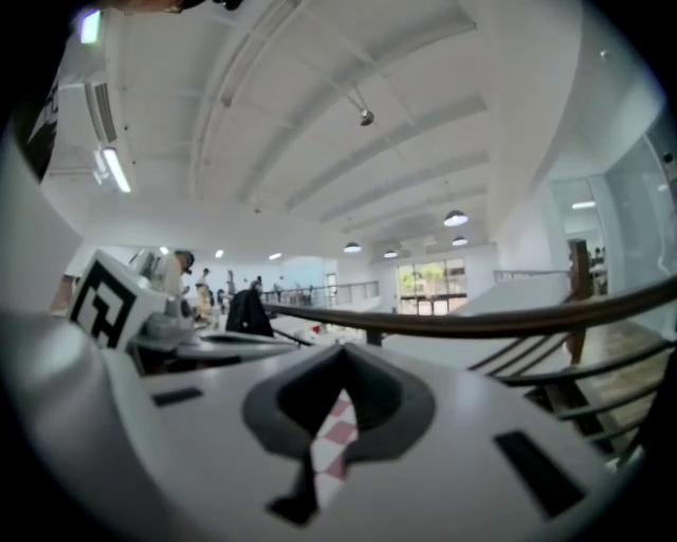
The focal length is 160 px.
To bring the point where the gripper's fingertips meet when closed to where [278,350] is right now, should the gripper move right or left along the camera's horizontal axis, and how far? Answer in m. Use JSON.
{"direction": "left", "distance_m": 0.044}

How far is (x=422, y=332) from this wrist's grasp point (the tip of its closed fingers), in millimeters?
477

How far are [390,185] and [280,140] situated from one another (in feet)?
9.112

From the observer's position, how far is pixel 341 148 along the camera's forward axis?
262.1 cm

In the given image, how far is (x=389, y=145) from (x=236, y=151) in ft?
9.041

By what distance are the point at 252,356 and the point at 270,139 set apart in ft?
10.467

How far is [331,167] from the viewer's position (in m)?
3.153

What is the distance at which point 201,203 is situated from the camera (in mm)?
3220

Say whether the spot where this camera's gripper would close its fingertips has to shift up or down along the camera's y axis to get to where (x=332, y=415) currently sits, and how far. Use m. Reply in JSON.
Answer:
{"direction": "down", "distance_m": 0.404}

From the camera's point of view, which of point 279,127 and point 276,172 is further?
point 276,172

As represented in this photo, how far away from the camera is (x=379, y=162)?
2952 millimetres

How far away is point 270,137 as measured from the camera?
2055 millimetres

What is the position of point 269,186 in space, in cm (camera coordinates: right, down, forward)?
(-176.4, -197.0, 343.7)

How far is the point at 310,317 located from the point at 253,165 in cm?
333.2

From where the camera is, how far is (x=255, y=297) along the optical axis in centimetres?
93.1

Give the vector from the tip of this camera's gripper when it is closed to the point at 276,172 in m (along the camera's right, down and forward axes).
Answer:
(-1.392, -2.111, 2.876)

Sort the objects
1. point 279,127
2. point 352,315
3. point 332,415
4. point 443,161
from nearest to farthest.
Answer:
point 332,415 → point 352,315 → point 279,127 → point 443,161

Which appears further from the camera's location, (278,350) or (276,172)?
(276,172)

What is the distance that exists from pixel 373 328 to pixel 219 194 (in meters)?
4.590

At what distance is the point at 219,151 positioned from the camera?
200.2cm

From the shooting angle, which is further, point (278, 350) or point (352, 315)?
point (352, 315)

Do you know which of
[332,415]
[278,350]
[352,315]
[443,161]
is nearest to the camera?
[278,350]

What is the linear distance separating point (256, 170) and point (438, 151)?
12.254 ft

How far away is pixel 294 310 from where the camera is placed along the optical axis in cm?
95.9

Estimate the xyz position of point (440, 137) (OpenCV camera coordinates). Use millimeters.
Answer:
(1777, -2354, 2107)

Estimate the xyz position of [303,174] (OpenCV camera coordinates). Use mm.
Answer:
(-870, -2107, 3229)

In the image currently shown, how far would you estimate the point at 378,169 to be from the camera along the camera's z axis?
318.5 cm
